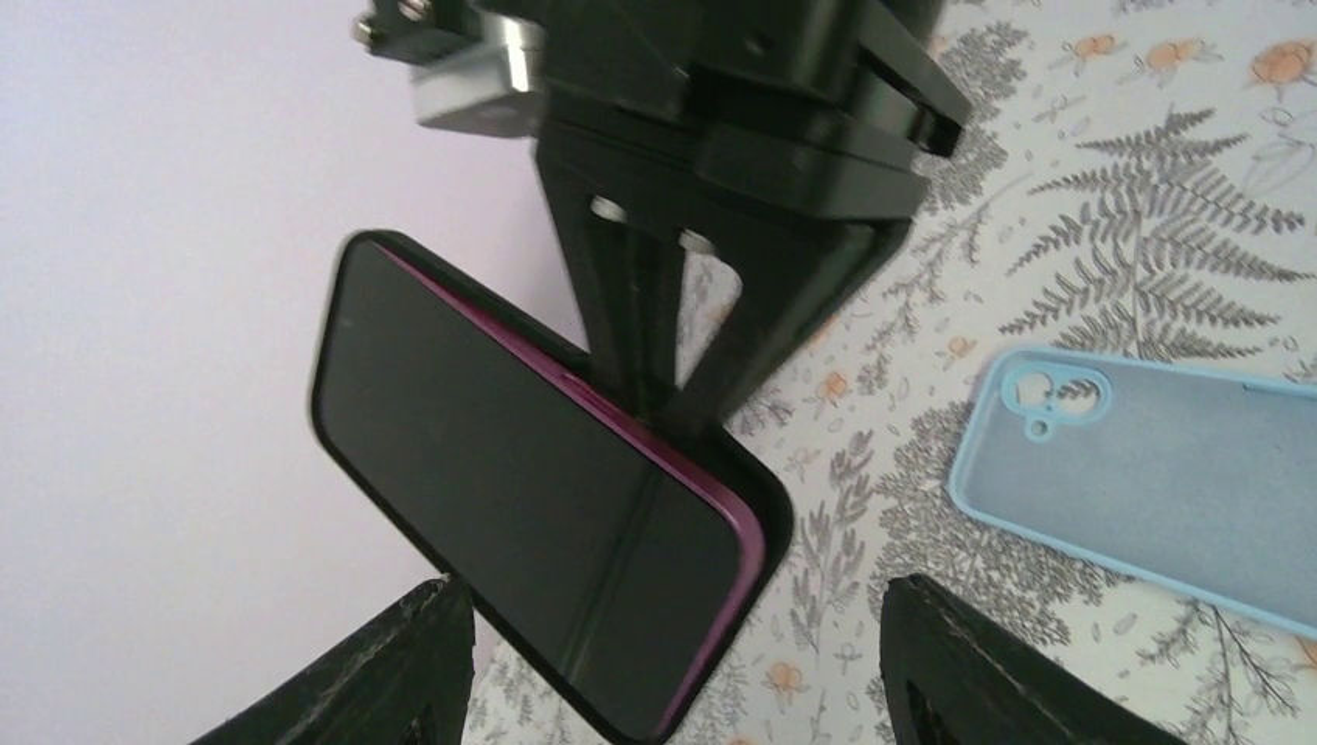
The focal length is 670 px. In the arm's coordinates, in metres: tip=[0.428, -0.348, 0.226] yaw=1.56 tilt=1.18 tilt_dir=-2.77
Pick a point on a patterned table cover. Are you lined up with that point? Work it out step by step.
Patterned table cover: at (1112, 236)
Going straight down, the gripper lands at: (1101, 729)
Error right in the picture ≈ 0.067 m
Error up in the picture ≈ 0.180 m
Picture right, in the arm's axes = (cos(yaw), sin(yaw)) = (cos(1.56), sin(1.56)) = (0.011, 1.000)
Picture up, in the arm's axes = (-sin(yaw), cos(yaw)) = (-1.000, 0.011)
Move = error right × picture right + error up × picture up = 0.067 × (0.011, 1.000) + 0.180 × (-1.000, 0.011) = (-0.179, 0.069) m
New position = tip + move = (0.428, -0.348) + (-0.179, 0.069) = (0.249, -0.279) m
Length of the move = √((-0.179)² + 0.069²) = 0.192 m
Lined up (within 0.02 m)? 0.192 ≥ 0.02, so no
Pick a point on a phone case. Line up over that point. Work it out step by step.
Phone case: at (1136, 461)
Going straight down, the gripper lands at: (1101, 729)
Error right in the picture ≈ 0.041 m
Error up in the picture ≈ 0.083 m
Picture right, in the arm's axes = (cos(yaw), sin(yaw)) = (cos(1.56), sin(1.56)) = (0.011, 1.000)
Picture up, in the arm's axes = (-sin(yaw), cos(yaw)) = (-1.000, 0.011)
Move = error right × picture right + error up × picture up = 0.041 × (0.011, 1.000) + 0.083 × (-1.000, 0.011) = (-0.083, 0.042) m
New position = tip + move = (0.428, -0.348) + (-0.083, 0.042) = (0.345, -0.306) m
Length of the move = √((-0.083)² + 0.042²) = 0.093 m
Already lined up (within 0.02 m)? 0.093 ≥ 0.02, so no
